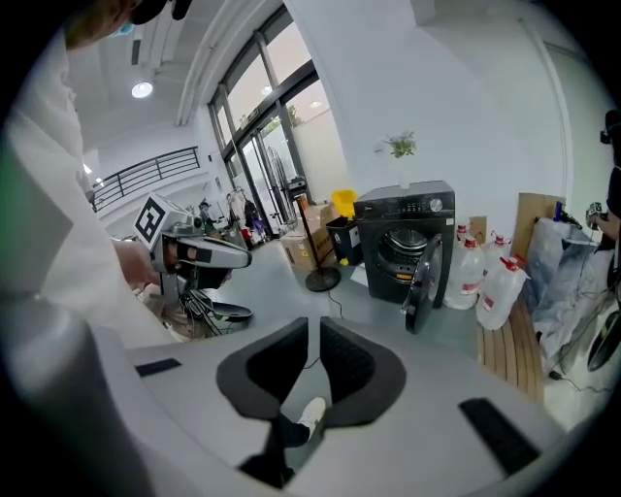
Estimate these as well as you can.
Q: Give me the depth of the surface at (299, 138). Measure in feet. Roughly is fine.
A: Looks like 7 ft.
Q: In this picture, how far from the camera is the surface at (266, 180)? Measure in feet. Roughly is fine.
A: The surface at (266, 180) sits about 10 ft away.
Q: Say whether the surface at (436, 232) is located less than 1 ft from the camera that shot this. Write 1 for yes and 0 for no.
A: 0
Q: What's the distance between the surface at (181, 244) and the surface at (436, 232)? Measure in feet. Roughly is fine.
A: My estimate is 3 ft.
